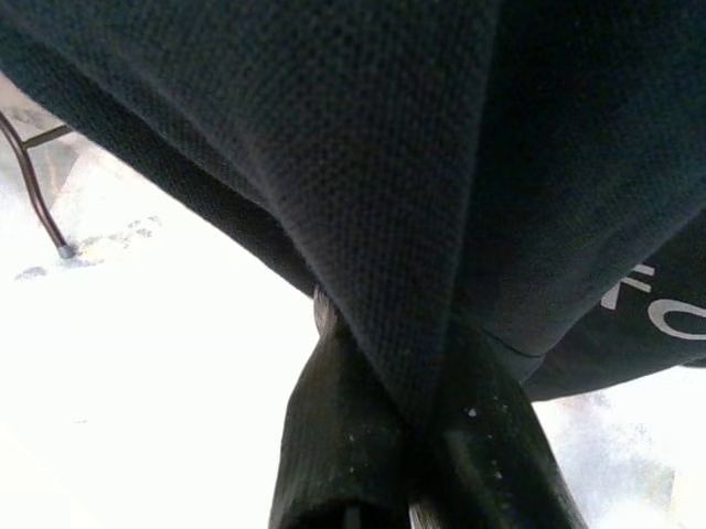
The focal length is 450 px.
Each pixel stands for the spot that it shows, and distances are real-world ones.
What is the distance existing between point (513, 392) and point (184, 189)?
0.074 m

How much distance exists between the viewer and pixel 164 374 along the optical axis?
825 millimetres

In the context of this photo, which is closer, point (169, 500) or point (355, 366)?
point (355, 366)

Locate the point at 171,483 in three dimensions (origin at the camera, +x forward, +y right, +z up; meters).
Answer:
(0.763, -0.321, -0.377)

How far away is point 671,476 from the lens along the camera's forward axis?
61.1 centimetres

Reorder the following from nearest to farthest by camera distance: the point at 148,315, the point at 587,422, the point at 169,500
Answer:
the point at 587,422 → the point at 169,500 → the point at 148,315

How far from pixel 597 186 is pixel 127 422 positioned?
0.925 metres

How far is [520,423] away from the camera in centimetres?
5.7

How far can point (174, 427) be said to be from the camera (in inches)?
31.19

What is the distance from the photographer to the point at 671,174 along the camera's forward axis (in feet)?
0.209

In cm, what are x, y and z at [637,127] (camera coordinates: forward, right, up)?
(6.1, 3.8, 1.9)

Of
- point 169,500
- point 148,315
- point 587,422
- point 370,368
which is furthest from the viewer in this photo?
point 148,315

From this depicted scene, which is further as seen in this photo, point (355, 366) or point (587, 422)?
point (587, 422)

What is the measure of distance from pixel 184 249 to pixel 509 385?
908 millimetres

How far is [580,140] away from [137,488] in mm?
918

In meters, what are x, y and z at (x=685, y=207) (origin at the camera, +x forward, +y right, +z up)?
(0.068, 0.050, 0.009)

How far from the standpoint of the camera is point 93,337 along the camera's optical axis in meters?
0.878

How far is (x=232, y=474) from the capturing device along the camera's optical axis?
746 millimetres

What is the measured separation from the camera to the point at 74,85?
72 mm

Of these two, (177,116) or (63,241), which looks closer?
(177,116)

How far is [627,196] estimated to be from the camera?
2.71 inches

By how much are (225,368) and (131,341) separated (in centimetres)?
20.9
